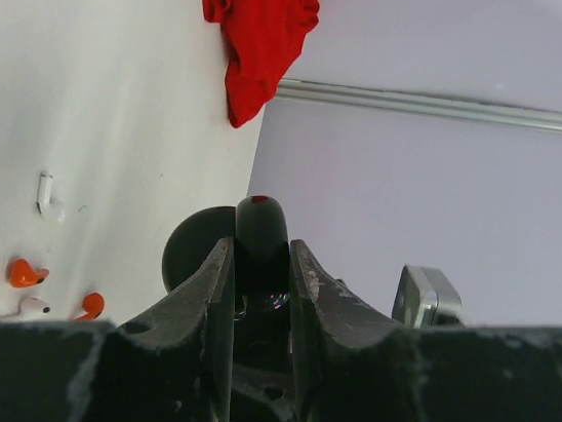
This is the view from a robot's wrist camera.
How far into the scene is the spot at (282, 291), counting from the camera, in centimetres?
~14.1 cm

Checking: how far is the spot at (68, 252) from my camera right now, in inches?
~10.8 in

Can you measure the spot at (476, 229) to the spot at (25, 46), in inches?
~31.3 in

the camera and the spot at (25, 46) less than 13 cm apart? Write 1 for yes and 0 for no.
0

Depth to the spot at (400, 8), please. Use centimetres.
~59.6 cm

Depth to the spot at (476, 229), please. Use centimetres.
~79.3 cm

